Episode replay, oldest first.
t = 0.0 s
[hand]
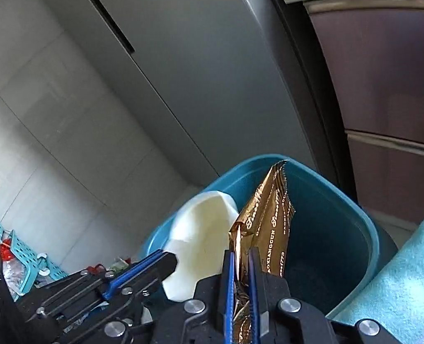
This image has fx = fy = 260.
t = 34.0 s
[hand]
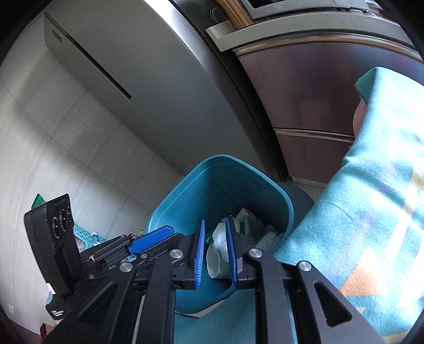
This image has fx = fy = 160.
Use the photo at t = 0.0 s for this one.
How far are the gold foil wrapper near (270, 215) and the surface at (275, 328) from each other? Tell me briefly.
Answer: ~3 inches
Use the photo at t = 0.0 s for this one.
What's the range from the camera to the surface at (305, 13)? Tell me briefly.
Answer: 17 inches, roughly.
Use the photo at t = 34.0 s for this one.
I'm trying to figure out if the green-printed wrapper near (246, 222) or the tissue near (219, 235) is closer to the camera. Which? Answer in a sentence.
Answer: That would be the green-printed wrapper.
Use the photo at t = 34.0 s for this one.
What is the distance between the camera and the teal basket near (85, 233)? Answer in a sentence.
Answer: That's 32 inches.
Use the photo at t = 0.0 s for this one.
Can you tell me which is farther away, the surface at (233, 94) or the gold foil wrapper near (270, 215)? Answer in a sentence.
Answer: My answer is the surface at (233, 94).
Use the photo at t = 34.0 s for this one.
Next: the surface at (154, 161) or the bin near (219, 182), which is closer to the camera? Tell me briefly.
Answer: the bin near (219, 182)
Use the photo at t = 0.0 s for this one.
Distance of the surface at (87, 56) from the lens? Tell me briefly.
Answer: Estimated at 39 inches.
